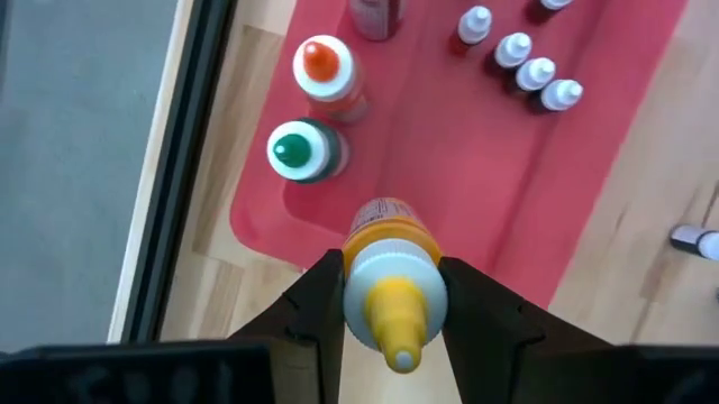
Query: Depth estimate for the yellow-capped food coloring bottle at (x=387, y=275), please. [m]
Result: 0.090 m, roughly.
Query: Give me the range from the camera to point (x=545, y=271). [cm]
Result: 26.4 cm from the camera.
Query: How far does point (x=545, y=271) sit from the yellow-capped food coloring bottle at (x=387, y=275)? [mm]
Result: They're about 218 mm apart.
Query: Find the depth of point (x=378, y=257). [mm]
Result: Estimated at 92 mm.
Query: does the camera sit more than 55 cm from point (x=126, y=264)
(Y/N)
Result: N
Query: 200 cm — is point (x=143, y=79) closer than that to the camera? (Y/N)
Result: Y
